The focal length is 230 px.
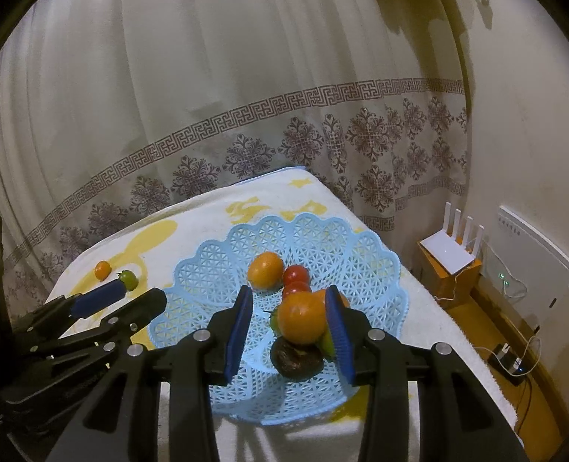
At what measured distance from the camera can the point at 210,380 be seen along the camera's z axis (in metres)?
0.064

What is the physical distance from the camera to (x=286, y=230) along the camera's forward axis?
26.6cm

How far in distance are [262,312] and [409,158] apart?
741 mm

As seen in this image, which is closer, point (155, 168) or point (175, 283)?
point (175, 283)

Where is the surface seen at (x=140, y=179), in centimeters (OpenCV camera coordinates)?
(-41.1, -14.8, 54.7)

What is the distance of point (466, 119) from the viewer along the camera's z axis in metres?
0.537

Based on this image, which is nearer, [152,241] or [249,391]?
[249,391]

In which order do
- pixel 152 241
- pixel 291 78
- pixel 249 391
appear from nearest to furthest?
pixel 249 391 → pixel 152 241 → pixel 291 78

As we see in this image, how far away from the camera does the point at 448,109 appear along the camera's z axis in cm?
56.8

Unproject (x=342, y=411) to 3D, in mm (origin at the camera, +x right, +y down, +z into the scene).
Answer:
(41, 129, 122)

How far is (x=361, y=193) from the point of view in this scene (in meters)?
0.652

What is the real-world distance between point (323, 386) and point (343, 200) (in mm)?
534

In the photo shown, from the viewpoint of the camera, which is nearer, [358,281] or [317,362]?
[317,362]

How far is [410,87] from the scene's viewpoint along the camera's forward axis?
562 millimetres

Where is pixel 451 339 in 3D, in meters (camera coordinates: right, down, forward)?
(0.143, 0.093, 0.140)

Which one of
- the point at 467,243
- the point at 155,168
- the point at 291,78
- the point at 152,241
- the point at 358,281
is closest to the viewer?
the point at 358,281

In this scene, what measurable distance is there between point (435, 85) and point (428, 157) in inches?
11.28

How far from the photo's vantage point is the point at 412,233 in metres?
0.848

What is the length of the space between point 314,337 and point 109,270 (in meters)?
0.461

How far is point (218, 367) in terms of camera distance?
65mm

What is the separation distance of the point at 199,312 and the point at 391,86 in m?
0.745

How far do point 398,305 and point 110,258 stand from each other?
1.879 ft

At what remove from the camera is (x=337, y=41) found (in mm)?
397
